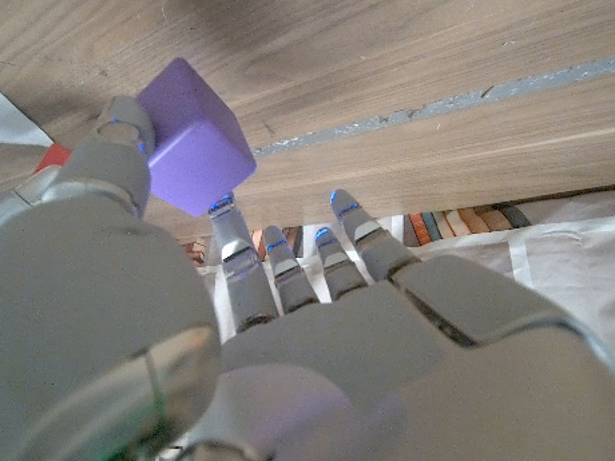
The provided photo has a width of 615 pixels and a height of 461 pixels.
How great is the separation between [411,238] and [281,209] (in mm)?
228

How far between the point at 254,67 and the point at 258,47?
18 mm

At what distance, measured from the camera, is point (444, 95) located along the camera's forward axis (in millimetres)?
258

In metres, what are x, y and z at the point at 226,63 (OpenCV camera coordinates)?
(-0.063, -0.118, 0.230)

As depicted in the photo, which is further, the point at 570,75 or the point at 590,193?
the point at 590,193

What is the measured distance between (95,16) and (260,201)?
0.31 m

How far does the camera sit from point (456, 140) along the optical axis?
31.6cm

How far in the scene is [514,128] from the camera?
0.30 meters

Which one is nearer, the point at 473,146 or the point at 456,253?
the point at 473,146

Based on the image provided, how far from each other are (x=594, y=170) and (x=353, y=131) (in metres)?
0.30

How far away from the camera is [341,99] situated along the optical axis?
0.26 meters

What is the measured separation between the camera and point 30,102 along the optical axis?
27.6 cm

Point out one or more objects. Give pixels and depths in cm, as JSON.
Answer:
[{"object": "purple block", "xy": [194, 138], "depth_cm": 11.7}]

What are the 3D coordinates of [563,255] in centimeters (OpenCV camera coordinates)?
(32.7, 3.0, 39.6)

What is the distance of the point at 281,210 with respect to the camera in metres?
0.52

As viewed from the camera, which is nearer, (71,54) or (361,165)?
(71,54)

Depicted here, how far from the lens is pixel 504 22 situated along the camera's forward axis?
197 millimetres

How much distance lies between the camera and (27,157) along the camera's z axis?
374mm
